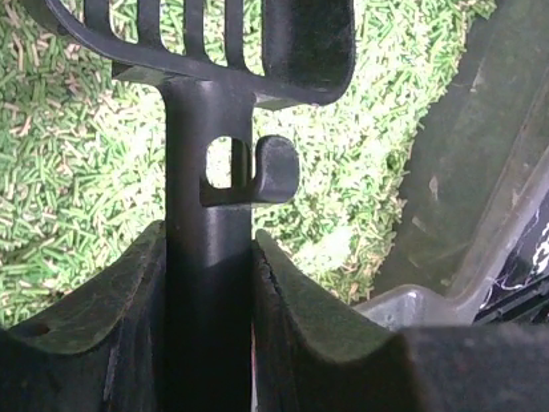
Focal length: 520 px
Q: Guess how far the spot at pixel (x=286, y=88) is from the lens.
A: That's 5.5 in.
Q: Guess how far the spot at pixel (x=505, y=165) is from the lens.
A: That's 9.7 in.
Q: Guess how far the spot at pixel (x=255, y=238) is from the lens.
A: That's 5.2 in.
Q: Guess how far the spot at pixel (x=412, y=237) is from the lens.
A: That's 12.1 in.
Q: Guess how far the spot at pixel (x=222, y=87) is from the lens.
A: That's 4.9 in.
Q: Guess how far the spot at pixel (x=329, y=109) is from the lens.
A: That's 9.5 in.
